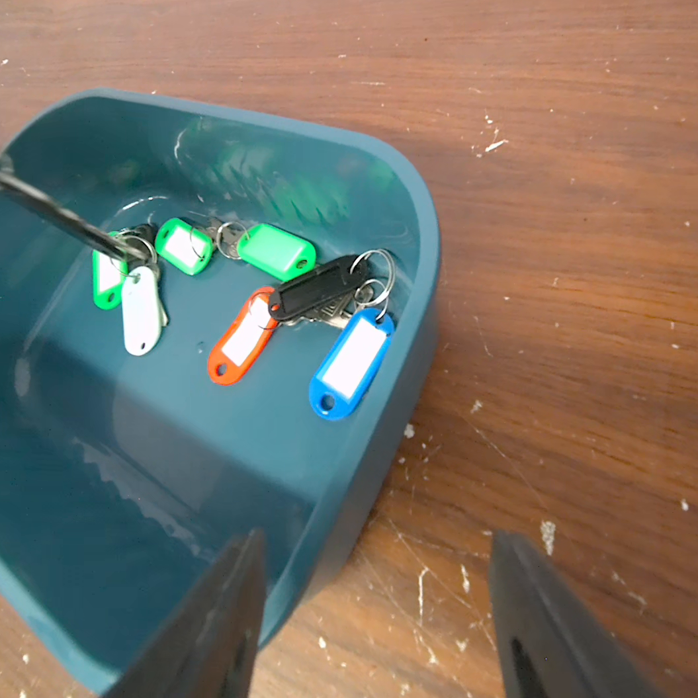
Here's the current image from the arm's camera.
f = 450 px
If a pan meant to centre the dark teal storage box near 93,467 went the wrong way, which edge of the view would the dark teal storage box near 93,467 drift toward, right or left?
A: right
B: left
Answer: B: left
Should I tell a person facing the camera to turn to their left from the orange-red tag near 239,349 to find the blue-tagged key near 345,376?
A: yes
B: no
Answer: A: yes
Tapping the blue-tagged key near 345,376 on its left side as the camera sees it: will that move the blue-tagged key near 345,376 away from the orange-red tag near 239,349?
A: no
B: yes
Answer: B: yes
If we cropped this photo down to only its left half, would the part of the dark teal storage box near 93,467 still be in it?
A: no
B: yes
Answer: B: yes
